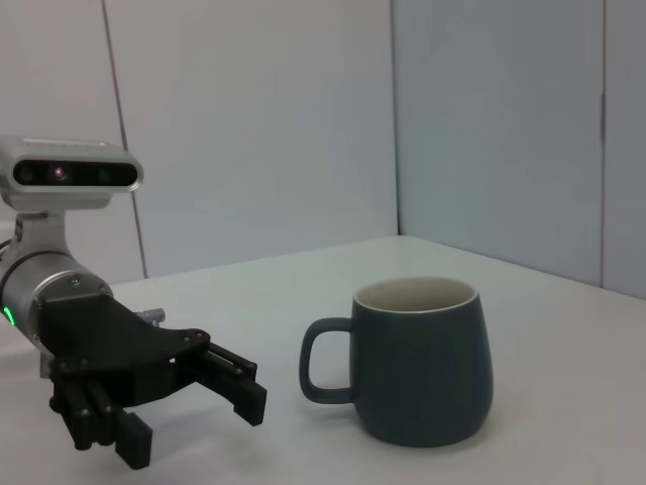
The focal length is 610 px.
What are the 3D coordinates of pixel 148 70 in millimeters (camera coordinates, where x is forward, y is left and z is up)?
(776, 228, 219)

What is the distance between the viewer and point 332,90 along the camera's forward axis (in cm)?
88.8

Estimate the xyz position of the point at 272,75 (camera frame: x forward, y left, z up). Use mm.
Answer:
(845, 80, 232)

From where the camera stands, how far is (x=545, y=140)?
681 mm

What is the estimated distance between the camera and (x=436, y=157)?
0.864 meters

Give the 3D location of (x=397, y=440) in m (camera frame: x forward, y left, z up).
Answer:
(0.372, -0.041, -0.119)

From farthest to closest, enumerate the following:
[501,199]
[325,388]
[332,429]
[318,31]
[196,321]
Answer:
[318,31] → [501,199] → [196,321] → [325,388] → [332,429]

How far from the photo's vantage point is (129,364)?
0.327 metres

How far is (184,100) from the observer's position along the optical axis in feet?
2.628

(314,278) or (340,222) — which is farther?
(340,222)

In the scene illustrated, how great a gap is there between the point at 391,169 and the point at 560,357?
0.520 metres

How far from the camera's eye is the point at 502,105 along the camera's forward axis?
0.732m

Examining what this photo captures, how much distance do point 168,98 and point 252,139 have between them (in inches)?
4.88

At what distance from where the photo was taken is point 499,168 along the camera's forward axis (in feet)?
2.473

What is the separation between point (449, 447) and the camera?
0.366 metres

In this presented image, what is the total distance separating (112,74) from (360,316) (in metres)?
0.538

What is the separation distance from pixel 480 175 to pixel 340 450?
0.502 metres

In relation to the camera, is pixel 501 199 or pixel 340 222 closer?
pixel 501 199

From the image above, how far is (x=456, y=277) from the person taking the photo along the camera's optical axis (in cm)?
72.1

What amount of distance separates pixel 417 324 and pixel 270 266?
1.618 ft

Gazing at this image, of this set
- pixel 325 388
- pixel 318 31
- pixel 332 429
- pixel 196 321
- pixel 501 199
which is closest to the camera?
pixel 332 429

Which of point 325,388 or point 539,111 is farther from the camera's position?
point 539,111

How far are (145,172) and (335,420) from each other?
1.656 ft
